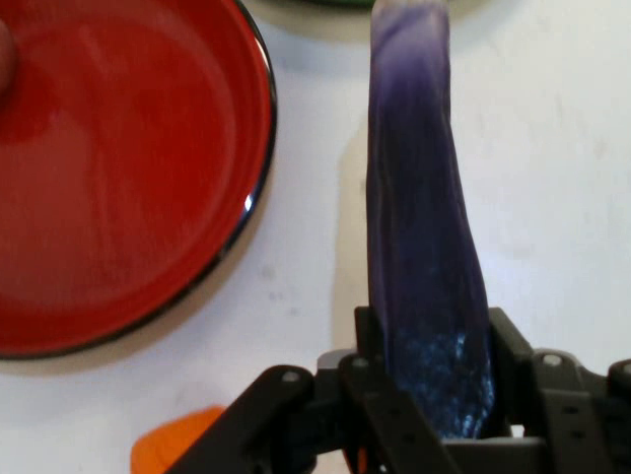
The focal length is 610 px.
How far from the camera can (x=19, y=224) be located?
348 mm

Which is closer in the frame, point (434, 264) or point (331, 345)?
point (434, 264)

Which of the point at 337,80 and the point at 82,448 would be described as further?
the point at 337,80

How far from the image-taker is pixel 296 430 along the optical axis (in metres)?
0.127

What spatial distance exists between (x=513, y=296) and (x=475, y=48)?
0.145m

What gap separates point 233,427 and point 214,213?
231mm

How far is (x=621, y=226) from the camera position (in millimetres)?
318

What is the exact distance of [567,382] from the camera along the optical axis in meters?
0.124

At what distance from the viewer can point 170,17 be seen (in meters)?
0.364

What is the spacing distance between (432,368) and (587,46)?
26.4 cm

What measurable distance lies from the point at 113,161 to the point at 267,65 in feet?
0.350

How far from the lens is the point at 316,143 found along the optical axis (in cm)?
34.7

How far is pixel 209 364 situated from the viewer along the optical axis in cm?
32.0

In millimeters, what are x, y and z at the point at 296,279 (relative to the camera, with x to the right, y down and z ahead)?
(-10, 23, 327)

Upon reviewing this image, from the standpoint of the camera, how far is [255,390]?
127 mm

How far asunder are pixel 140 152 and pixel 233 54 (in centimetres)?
7.7

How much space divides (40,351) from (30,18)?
0.680 ft

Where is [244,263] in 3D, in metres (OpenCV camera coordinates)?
(-0.038, 0.014, 0.332)

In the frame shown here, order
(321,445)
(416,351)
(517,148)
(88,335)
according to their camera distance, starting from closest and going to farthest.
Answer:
(321,445) < (416,351) < (88,335) < (517,148)

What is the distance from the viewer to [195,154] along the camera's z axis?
348 millimetres

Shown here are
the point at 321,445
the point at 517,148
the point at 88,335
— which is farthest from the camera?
the point at 517,148

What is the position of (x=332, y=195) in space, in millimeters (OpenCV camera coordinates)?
(9, -23, 337)

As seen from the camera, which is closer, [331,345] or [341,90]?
[331,345]
